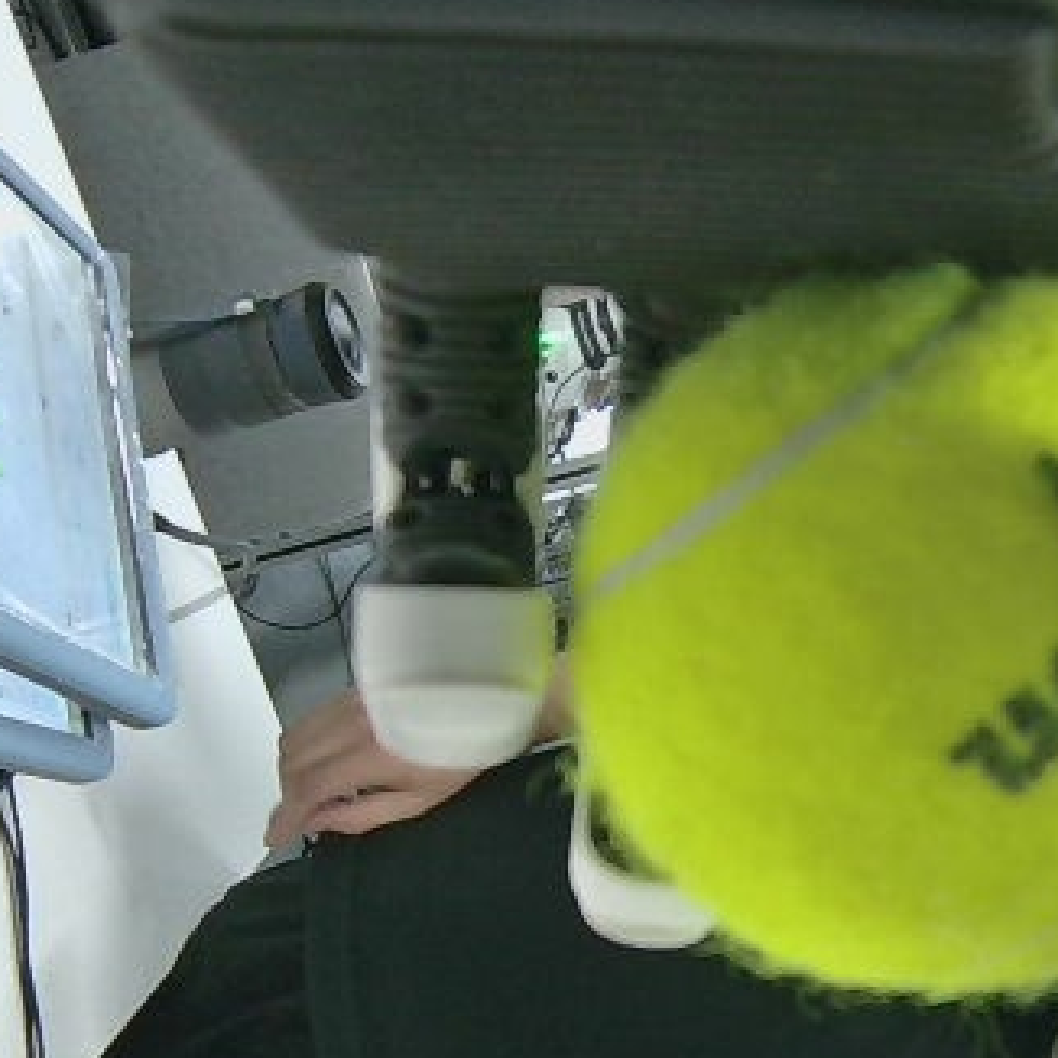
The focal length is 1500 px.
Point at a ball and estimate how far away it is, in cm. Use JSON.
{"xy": [877, 621], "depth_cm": 10.5}
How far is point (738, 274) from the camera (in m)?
0.103
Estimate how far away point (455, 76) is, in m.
0.078
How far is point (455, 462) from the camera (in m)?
0.149
